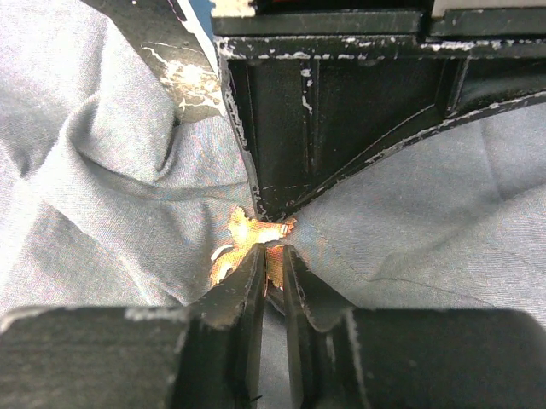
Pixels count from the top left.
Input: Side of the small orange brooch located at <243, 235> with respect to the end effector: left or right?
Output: left
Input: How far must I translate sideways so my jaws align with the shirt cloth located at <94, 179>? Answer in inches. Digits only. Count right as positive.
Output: -2.7
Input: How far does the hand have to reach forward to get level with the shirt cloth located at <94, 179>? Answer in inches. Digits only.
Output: 0.4
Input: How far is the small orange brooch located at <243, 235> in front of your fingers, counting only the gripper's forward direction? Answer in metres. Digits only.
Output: 0.006
